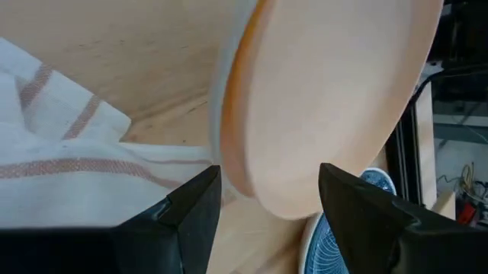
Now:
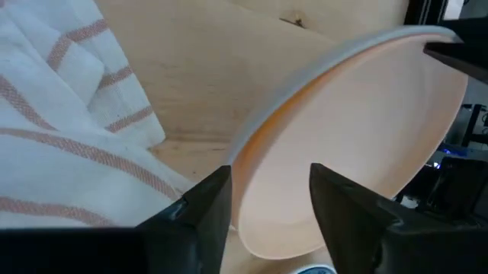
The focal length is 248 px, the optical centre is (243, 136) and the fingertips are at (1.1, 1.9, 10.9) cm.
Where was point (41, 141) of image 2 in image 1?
out of view
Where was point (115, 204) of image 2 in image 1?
[85, 209]
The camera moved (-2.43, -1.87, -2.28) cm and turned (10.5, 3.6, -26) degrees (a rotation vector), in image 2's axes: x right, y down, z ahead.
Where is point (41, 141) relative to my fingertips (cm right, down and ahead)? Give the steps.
Same point in image 1: out of view, so can't triangulate
Depth ≈ 10.9 cm
Right of the camera = (x - centre x) * depth / focal length = (41 - 243) * 10.9 / 248 = -8.9 cm
Down from the camera = (y - centre y) * depth / focal length = (141 - 136) * 10.9 / 248 = 0.2 cm
Offset = (right, down, depth) - fingertips = (-8.9, 0.2, 10.9) - (1.1, 1.9, 10.9) = (-10.0, -1.7, 0.0) cm
Between the fingers? no
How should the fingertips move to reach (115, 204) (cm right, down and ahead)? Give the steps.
Same point in image 1: (85, 209)
Lens distortion: small
With the camera's turn undone = (85, 209) rotated by (-10.5, -3.6, 26) degrees = (26, 174)
Shift in x = 26 - 115 = -89 px
Pixels from centre = 26 - 243 = -217 px
Depth = (focal length * move right - pixels from centre * move ahead) / shift = (248 * (-2.43) - (-217) * (-2.28)) / (-89) = (-602.64 - 494.76) / (-89) = -1097.4 / (-89) = 12.3 cm
Right of the camera = (x - centre x) * depth / focal length = (115 - 243) * 12.3 / 248 = -6.3 cm
Down from the camera = (y - centre y) * depth / focal length = (204 - 136) * 12.3 / 248 = 3.4 cm
Offset = (right, down, depth) - fingertips = (-6.3, 3.4, 12.3) - (1.1, 1.9, 10.9) = (-7.4, 1.5, 1.4) cm
Between the fingers? no
